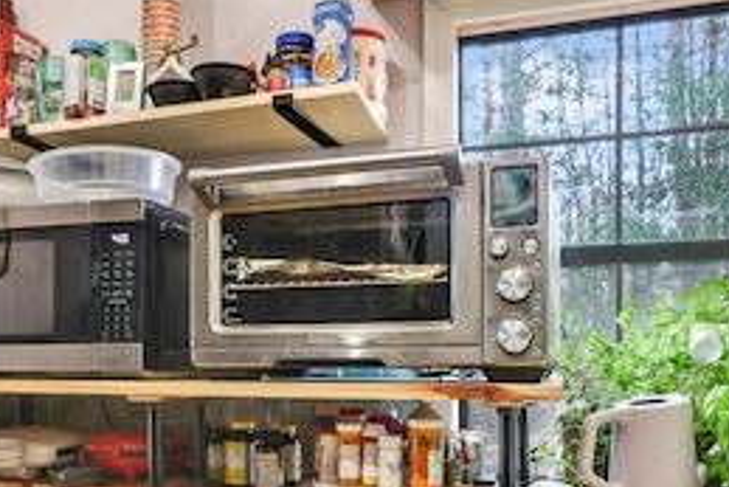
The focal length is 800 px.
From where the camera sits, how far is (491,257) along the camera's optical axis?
136 centimetres

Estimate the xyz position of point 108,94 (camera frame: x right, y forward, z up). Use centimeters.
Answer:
(-60, 185, 33)

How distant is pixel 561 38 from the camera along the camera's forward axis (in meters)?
2.05

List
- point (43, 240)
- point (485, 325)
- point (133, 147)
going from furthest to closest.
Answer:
point (133, 147), point (43, 240), point (485, 325)

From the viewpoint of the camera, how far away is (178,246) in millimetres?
1667

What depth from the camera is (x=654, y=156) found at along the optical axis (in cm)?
198

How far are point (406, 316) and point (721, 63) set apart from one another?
105cm

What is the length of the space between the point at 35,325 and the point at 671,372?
124cm

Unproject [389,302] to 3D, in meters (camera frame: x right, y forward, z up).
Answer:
(0.04, 1.42, -0.11)

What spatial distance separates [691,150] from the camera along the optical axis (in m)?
1.96

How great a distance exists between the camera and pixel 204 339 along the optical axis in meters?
1.47

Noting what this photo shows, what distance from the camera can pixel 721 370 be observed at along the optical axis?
1.51m

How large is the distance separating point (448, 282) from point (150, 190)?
0.78m

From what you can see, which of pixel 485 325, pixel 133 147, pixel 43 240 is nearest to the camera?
pixel 485 325

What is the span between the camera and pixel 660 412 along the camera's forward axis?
1396 millimetres

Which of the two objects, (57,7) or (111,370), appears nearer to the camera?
(111,370)

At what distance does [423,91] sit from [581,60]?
394 mm

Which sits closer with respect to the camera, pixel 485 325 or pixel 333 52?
pixel 485 325

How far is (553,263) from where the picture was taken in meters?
1.36

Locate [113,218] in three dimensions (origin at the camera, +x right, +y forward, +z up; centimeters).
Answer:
(-50, 154, 5)

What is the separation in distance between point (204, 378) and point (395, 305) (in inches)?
16.3

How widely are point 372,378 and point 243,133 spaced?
705 millimetres
